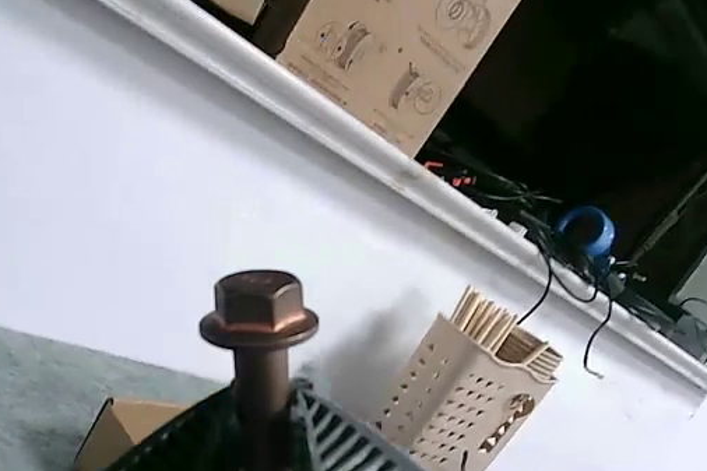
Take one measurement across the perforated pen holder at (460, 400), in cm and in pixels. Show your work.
True size: about 13.9 cm
Edges: (404, 368), (511, 437)
Size in pixels = sqrt((511 - 404)^2 + (437 - 368)^2) = 127 px
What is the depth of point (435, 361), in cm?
62.4
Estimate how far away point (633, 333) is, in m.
0.880
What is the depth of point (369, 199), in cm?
58.6
